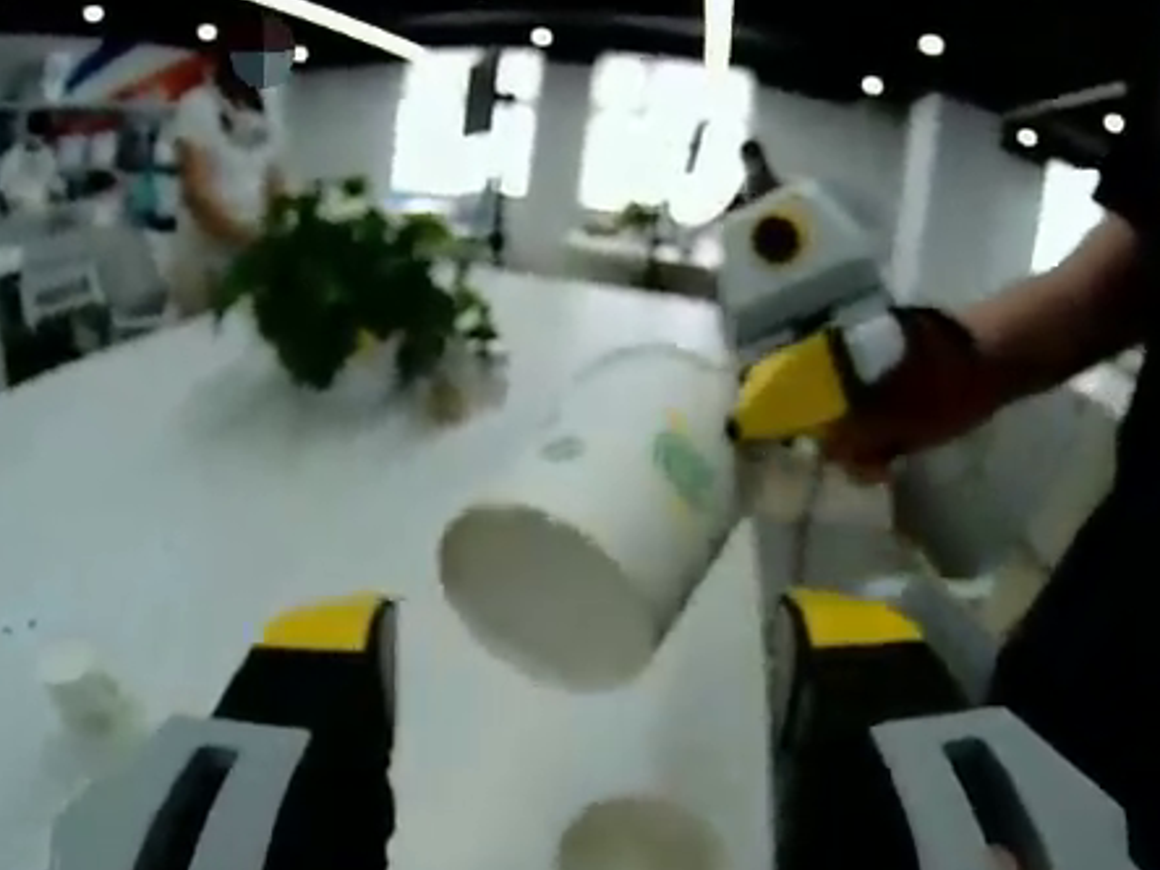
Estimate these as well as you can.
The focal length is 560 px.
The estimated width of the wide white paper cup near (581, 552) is 4.8 cm.
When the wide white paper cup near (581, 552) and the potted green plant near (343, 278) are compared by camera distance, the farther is the potted green plant.
